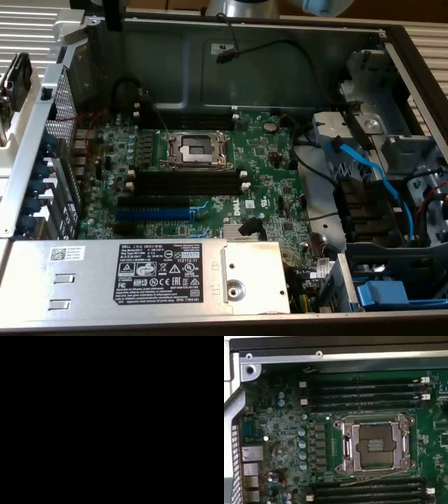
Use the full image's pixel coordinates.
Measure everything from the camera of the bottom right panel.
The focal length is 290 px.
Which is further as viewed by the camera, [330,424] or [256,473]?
[330,424]

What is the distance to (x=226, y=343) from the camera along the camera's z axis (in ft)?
0.65

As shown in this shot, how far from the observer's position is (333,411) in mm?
364

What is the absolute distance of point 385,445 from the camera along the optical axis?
37.2 cm

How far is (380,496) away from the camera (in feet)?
1.23

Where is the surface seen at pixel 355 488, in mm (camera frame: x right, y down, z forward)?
(24, 86, 370)

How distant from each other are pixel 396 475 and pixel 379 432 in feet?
0.20

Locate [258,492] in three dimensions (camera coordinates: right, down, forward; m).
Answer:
(-0.094, 0.088, 0.339)

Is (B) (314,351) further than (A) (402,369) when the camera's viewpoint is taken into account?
No

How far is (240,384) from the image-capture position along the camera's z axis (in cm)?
20.4

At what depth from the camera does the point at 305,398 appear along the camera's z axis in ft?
1.12

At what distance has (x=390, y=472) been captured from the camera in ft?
1.23

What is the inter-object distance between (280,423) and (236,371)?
159 mm

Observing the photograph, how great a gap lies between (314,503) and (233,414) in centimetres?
18.1

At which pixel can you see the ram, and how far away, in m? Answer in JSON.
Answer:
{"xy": [365, 398], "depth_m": 0.368}

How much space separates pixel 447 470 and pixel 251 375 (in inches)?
11.38

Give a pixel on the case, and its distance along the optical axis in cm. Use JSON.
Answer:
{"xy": [361, 351], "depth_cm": 21.2}

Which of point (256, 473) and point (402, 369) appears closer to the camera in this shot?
point (256, 473)

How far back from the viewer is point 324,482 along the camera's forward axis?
364 mm
